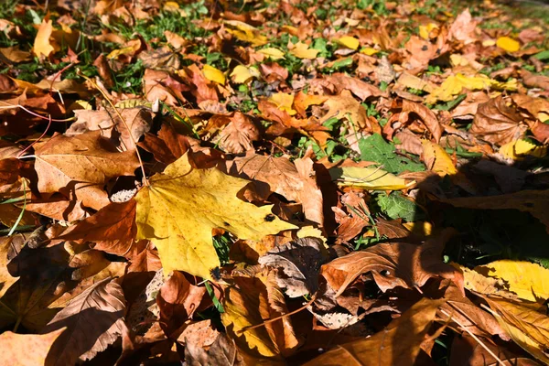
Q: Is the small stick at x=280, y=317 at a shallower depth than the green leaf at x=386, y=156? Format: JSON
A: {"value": true}
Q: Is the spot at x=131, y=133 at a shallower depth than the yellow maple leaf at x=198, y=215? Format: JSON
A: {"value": false}
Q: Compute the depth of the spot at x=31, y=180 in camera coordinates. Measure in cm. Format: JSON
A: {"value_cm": 40.5}
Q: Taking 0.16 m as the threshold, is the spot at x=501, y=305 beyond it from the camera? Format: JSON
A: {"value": true}
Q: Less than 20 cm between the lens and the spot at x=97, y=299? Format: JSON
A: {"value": false}
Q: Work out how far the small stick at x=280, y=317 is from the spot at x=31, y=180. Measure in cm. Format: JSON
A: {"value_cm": 24.7}
